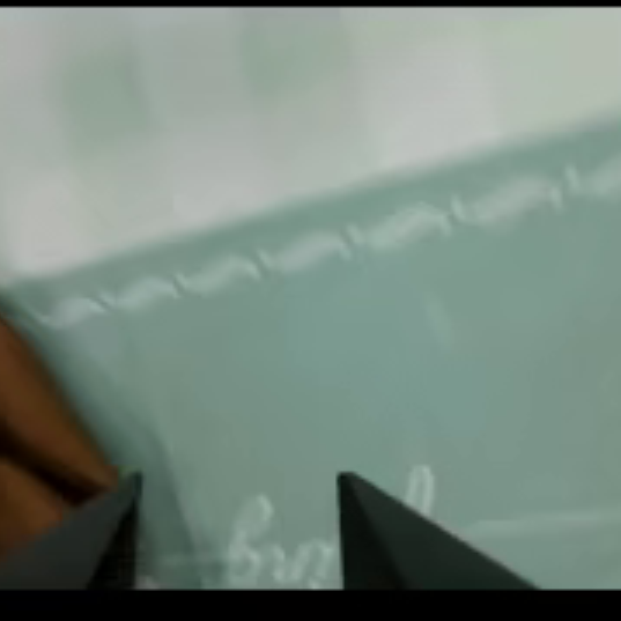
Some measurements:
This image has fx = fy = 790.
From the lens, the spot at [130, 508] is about 6.7 inches away.
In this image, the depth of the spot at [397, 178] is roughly 11.1 inches.
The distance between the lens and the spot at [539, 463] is 11.1 inches.
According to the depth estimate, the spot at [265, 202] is 11.7 inches from the camera.
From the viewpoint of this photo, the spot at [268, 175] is 11.6 inches away.
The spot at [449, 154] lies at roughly 10.8 inches from the camera.
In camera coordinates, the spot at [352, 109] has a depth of 11.1 inches.
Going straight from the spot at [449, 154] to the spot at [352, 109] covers 1.5 inches.
